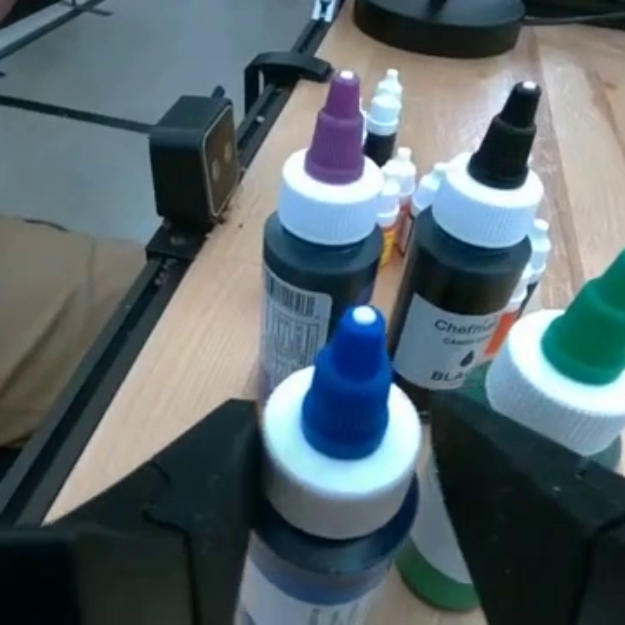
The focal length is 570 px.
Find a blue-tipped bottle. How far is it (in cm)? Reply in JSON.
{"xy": [341, 391], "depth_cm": 8.4}
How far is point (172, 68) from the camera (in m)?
2.407
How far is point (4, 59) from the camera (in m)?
2.373
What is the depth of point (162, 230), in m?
0.278
